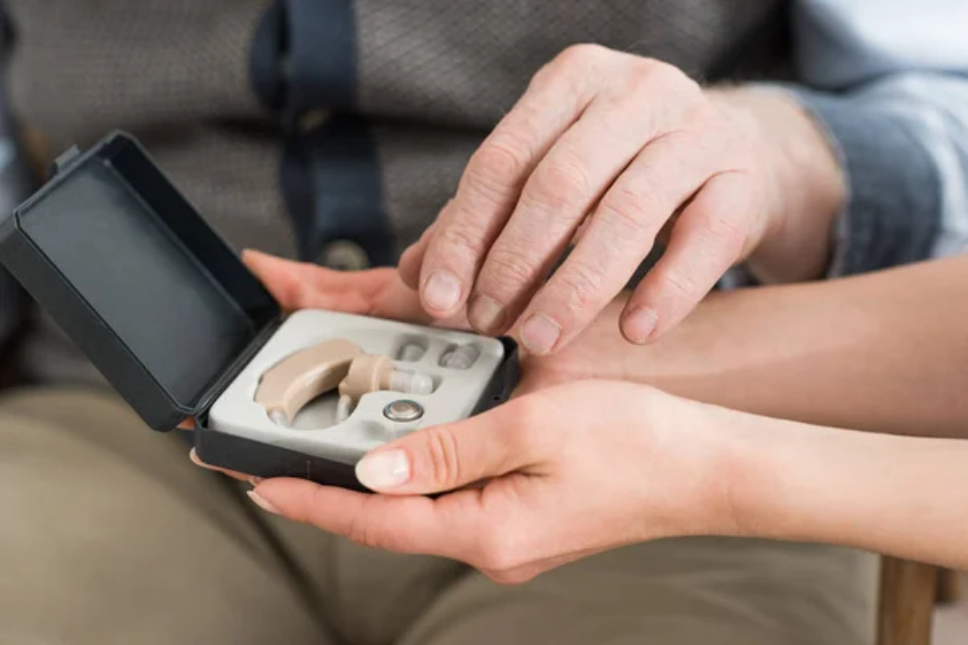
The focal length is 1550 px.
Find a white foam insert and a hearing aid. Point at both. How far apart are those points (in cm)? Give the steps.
White foam insert: at (373, 403), depth ~ 44.3 cm
Hearing aid: at (304, 378), depth ~ 45.6 cm
Gap across the image ~ 2.2 cm
Depth gap = 45.6 - 44.3 = 1.3 cm
Straight-line distance = sqrt(gap across the image**2 + depth gap**2) = sqrt(2.2**2 + 1.3**2) = 2.6 cm
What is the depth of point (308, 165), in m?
0.59
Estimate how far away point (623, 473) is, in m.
0.42
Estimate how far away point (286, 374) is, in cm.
45.7
